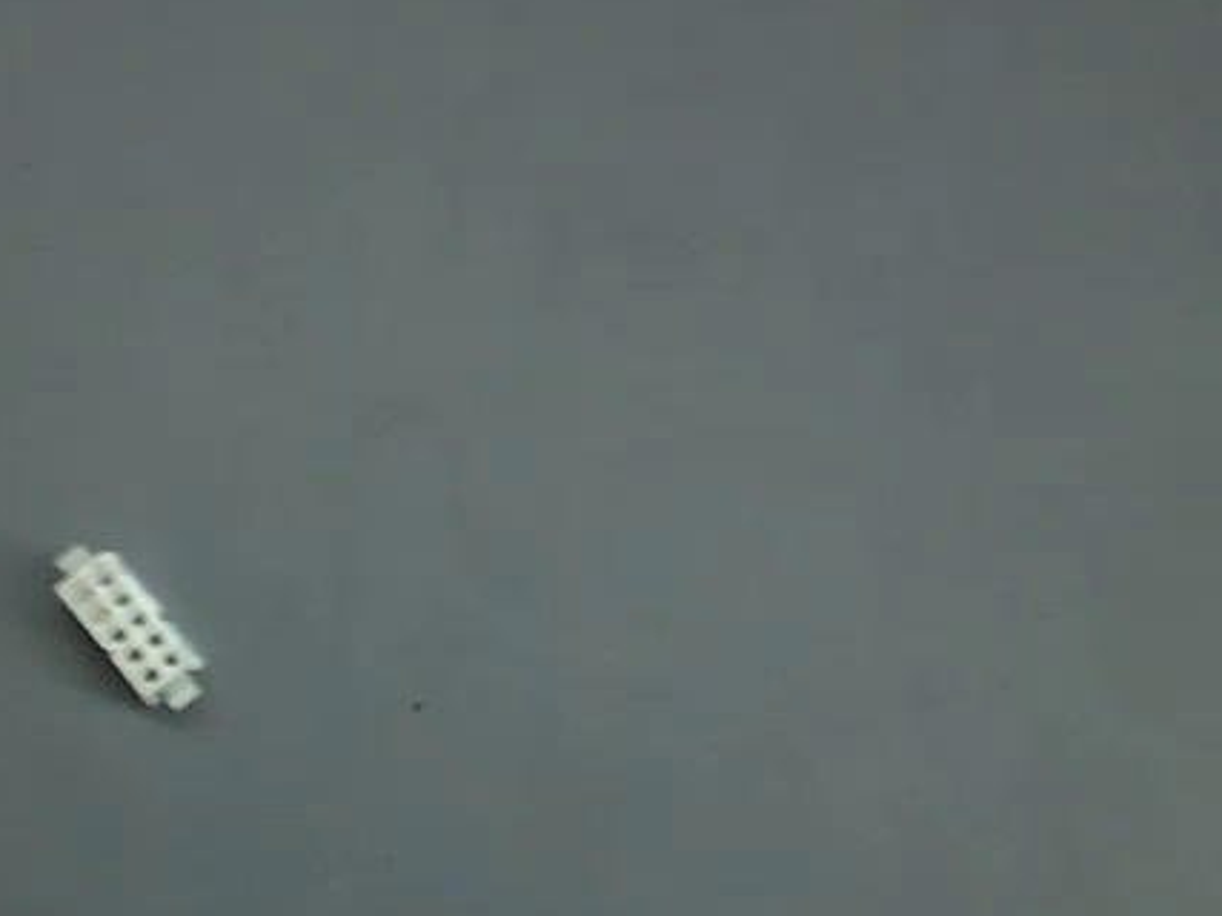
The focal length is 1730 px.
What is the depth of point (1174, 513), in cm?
31.1
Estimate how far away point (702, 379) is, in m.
0.307
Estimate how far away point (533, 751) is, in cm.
30.2
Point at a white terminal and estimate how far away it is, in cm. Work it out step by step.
Position in the image: (95, 585)
Edges: (68, 551), (191, 702)
Size in the image = sqrt((191 - 68)**2 + (702 - 551)**2) = 195 px
Actual size ~ 3.3 cm
Depth = focal length * actual size / size in the image = 1730 * 3.3 / 195 = 29.3 cm
